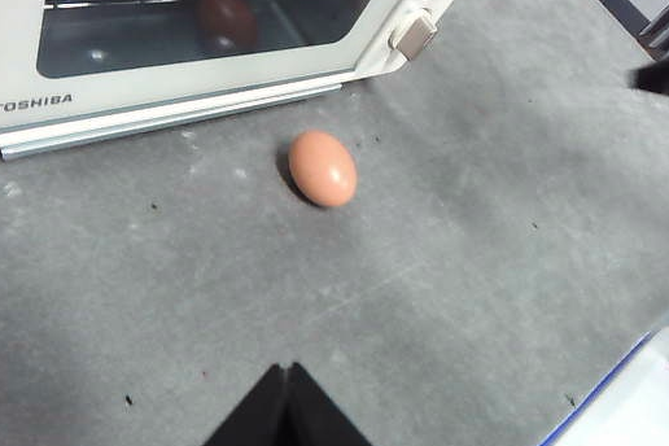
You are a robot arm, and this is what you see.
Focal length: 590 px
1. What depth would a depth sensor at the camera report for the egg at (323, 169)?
approximately 40.9 cm
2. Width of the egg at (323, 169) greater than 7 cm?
no
